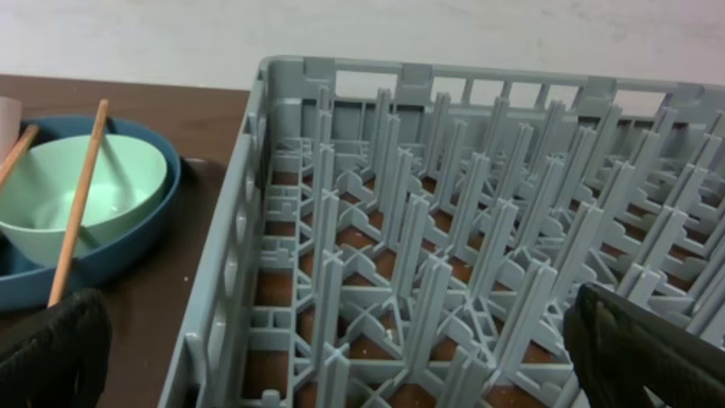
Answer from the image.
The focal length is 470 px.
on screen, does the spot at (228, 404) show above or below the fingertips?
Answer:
below
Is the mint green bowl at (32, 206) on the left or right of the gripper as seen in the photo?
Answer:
left
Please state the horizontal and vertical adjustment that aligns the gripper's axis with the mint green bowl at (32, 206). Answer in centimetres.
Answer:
left: 22.5 cm; down: 10.8 cm
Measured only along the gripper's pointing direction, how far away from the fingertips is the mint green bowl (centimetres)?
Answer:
22.7 cm
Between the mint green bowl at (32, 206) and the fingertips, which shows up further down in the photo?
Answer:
the fingertips
